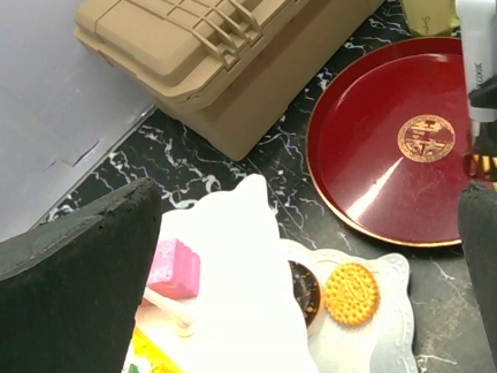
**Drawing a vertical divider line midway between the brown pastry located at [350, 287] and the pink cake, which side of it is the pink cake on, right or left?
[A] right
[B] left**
B

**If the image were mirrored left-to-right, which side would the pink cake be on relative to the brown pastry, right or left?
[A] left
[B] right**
B

